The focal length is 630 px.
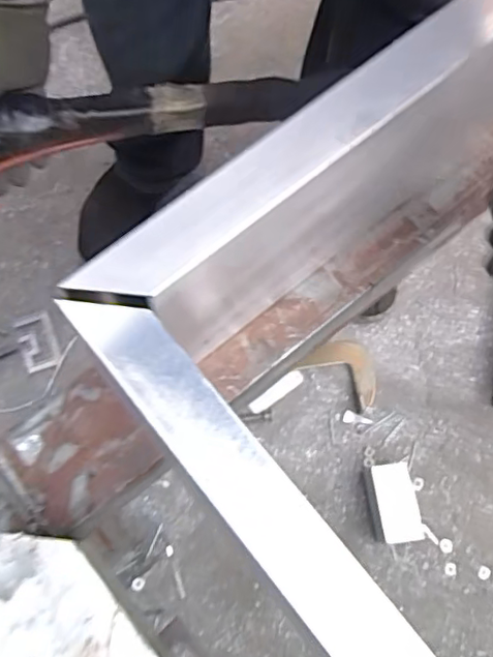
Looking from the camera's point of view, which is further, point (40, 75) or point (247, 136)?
point (247, 136)

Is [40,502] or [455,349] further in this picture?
[455,349]

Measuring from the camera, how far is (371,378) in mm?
923

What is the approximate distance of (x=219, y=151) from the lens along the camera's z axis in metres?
1.042

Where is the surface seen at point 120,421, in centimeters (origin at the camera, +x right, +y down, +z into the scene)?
(-8.3, 6.1, 40.0)

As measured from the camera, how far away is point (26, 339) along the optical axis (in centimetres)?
92.7

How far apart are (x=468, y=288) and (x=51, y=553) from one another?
2.760 ft

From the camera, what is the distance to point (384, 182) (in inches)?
18.57

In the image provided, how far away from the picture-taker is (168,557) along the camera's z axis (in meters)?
0.837

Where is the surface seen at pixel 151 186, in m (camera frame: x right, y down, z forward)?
(-0.142, -0.208, 0.928)

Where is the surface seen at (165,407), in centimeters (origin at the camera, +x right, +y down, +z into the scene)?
(-3.4, 3.3, 25.6)

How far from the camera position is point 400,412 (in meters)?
0.926

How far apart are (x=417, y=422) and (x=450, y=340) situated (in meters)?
0.141

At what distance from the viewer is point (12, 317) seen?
941mm

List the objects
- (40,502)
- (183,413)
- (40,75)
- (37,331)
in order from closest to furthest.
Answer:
(183,413), (40,502), (40,75), (37,331)

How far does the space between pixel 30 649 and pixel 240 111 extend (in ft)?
1.433

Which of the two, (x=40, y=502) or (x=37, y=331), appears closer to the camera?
(x=40, y=502)

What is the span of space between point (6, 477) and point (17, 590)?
0.332ft

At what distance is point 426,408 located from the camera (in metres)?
0.931

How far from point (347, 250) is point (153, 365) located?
0.765 feet

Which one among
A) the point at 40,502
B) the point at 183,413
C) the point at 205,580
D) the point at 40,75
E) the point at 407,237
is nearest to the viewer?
the point at 183,413

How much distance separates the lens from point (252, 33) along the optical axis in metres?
1.144

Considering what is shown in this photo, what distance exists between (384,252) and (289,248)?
6.7 centimetres
